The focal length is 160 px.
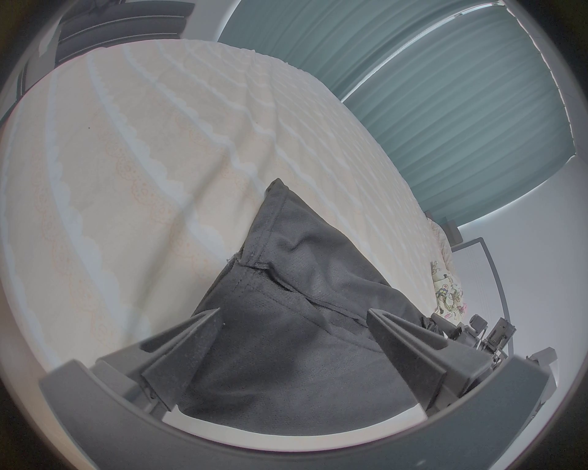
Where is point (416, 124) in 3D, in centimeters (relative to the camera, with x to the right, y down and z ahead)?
(109.9, -98.2, 100.9)

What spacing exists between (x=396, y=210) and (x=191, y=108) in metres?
0.58

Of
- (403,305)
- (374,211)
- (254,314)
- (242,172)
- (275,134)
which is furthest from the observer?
(374,211)

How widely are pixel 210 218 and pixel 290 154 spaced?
15.6 centimetres

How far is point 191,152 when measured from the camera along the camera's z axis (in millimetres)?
125

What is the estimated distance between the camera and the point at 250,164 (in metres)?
0.16

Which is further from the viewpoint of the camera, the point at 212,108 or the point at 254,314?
the point at 212,108

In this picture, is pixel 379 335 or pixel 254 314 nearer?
pixel 379 335

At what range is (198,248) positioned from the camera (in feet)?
0.34

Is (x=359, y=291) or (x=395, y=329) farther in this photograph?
(x=359, y=291)

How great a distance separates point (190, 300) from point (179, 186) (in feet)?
0.29

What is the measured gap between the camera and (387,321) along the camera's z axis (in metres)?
0.07

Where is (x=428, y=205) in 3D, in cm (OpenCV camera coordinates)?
(154.5, -33.8, 146.5)

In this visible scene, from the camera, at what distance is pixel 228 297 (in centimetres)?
10.1

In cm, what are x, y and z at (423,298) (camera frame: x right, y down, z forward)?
(38.8, 19.0, 37.4)

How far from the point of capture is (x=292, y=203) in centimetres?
15.0

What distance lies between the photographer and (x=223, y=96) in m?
0.18

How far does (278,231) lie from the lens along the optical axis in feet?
0.43

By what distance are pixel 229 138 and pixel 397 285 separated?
15.05 inches

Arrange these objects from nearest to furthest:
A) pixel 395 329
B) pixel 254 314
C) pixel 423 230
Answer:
pixel 395 329
pixel 254 314
pixel 423 230

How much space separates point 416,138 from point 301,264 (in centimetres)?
173.5

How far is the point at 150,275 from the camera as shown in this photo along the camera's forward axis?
7.8 cm

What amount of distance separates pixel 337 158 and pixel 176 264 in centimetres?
34.3
